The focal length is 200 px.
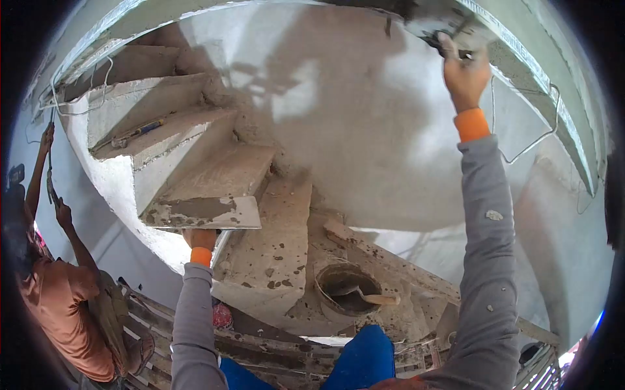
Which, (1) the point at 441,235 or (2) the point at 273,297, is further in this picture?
(1) the point at 441,235

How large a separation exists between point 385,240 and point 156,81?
1.733 m

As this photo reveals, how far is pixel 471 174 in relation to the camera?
9.01 inches

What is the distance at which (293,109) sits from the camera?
99.1cm

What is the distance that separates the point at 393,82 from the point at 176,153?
1066 mm

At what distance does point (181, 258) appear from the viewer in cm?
50.8

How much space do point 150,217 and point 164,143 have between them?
0.767 ft

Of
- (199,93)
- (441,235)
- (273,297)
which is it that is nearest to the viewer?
(273,297)

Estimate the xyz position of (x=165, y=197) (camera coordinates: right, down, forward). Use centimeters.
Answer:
(-50.9, -0.7, 54.0)

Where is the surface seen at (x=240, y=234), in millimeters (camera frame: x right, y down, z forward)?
(-293, 136, 739)

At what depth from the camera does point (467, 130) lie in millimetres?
214

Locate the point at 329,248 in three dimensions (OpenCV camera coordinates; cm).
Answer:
(7.7, 26.7, 107.0)

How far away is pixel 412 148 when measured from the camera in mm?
1110

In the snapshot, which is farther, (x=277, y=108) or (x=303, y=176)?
(x=303, y=176)

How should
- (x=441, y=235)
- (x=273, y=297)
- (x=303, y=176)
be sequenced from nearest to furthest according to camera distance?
(x=273, y=297), (x=303, y=176), (x=441, y=235)

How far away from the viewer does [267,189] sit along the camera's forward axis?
3.562ft

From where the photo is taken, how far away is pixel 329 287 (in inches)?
28.26

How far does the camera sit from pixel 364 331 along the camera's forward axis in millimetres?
541

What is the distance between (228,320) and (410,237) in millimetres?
2356

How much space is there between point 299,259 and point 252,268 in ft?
0.559

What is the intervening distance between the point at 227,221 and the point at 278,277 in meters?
0.279

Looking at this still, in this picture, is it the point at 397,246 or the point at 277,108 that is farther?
the point at 397,246

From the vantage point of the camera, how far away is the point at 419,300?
6.393 feet
